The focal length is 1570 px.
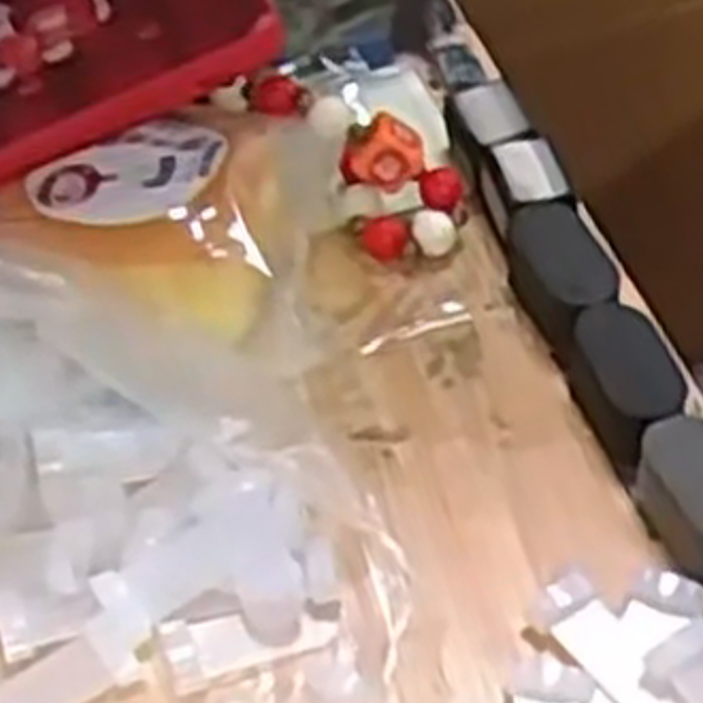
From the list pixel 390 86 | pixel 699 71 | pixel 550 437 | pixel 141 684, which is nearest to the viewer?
pixel 141 684

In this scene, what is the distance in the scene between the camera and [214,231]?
37.7 cm

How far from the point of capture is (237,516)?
1.137 feet

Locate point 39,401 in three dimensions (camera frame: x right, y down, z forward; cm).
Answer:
(-6.8, 1.1, 34.5)

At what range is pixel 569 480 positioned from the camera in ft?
1.190

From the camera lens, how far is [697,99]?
1.007m

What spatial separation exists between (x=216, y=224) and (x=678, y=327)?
82.7 cm

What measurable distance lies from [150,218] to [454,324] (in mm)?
81

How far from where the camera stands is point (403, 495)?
1.198 ft

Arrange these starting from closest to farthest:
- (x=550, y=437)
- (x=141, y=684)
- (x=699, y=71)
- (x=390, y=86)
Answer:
(x=141, y=684) < (x=550, y=437) < (x=390, y=86) < (x=699, y=71)

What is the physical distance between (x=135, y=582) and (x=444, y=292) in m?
0.116

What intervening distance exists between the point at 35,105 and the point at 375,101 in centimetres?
10.5

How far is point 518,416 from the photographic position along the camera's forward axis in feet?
1.239

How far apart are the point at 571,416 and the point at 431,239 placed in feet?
0.212

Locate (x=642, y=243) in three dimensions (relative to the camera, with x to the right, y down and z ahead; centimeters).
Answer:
(20.2, -7.4, 108.9)

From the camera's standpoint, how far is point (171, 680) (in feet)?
1.086

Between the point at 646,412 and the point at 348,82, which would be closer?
the point at 646,412

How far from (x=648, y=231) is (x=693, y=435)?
75.3cm

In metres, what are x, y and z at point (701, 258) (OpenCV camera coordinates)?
(0.251, -0.066, 1.121)

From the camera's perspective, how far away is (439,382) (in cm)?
38.6

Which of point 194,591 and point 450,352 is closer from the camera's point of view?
point 194,591

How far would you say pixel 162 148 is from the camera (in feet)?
1.270

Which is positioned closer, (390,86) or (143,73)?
(143,73)
